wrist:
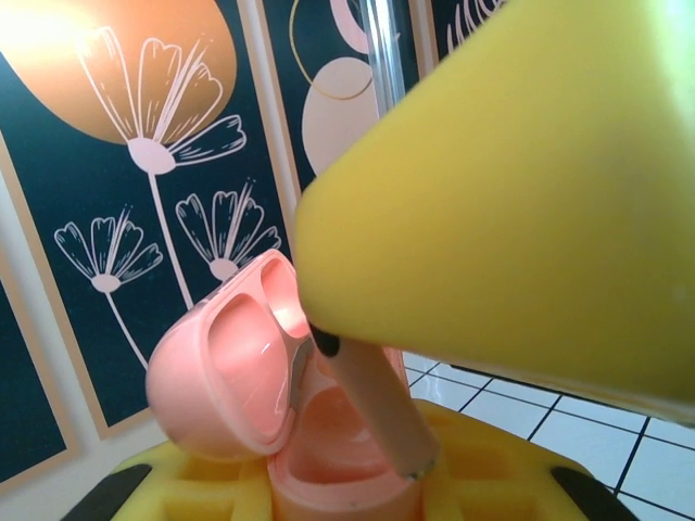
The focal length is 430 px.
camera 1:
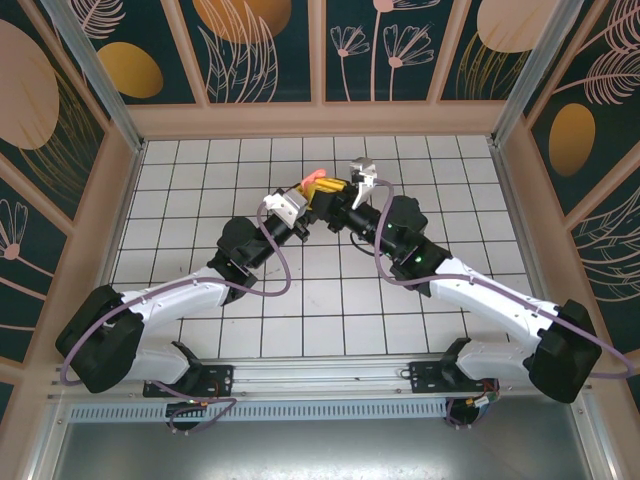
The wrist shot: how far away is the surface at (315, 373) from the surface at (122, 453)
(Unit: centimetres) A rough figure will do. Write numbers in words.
Fifty-five centimetres.

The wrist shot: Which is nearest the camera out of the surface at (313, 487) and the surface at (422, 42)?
The surface at (313, 487).

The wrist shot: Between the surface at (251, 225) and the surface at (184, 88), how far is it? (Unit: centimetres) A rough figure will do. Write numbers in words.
Twenty centimetres.

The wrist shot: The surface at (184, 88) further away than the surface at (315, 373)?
Yes.

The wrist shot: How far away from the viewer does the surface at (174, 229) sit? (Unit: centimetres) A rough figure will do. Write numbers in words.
Fifty-four centimetres.

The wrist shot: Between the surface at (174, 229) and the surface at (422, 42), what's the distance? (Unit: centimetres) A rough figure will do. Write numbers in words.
Fifty-one centimetres.

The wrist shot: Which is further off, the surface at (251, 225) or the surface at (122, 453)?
The surface at (251, 225).

